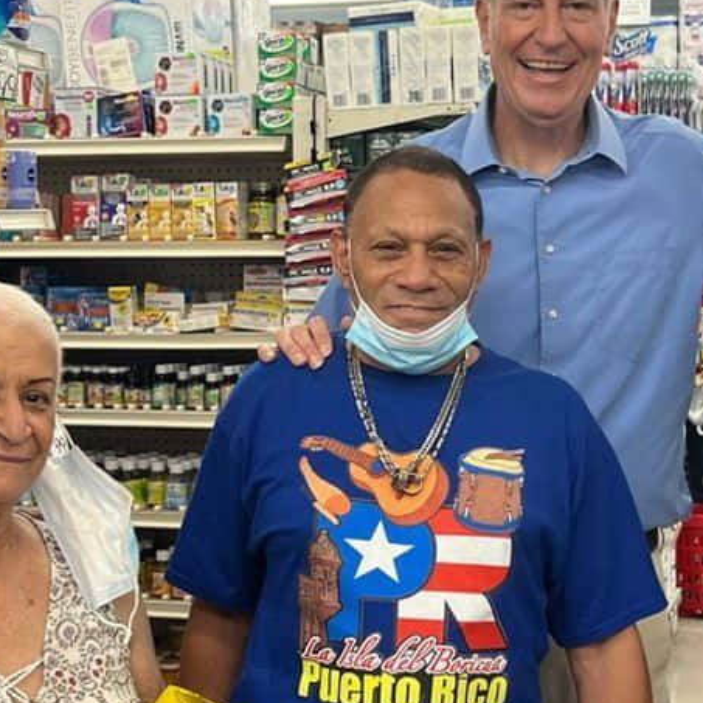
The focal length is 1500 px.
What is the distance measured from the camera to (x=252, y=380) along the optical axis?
2.22 meters

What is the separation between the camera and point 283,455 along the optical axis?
2130mm

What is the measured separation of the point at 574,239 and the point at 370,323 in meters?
0.60

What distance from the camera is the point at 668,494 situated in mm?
2619

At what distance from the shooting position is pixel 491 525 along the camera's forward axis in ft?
6.73

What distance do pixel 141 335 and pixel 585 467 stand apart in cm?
432

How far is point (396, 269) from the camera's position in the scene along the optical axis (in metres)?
2.13

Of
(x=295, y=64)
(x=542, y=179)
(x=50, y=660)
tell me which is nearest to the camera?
(x=50, y=660)

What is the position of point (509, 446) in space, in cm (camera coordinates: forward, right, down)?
(209, 22, 13)

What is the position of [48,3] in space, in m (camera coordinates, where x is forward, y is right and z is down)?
(6.33, -1.29, -1.48)

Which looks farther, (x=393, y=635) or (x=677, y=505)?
(x=677, y=505)

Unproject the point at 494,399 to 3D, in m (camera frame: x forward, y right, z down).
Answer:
(2.12, 0.20, 0.07)

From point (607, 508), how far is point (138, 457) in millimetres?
4412

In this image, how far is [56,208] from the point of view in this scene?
6586 mm

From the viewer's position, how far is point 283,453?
2132 millimetres

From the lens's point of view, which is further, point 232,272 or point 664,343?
point 232,272

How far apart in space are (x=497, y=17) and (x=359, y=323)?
0.73 metres

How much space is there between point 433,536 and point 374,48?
3890 millimetres

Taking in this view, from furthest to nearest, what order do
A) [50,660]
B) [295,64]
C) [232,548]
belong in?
[295,64]
[232,548]
[50,660]

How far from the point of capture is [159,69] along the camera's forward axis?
618 centimetres

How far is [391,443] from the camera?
2.10 m

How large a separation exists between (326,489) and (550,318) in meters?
0.66

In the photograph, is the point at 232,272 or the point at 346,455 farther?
the point at 232,272
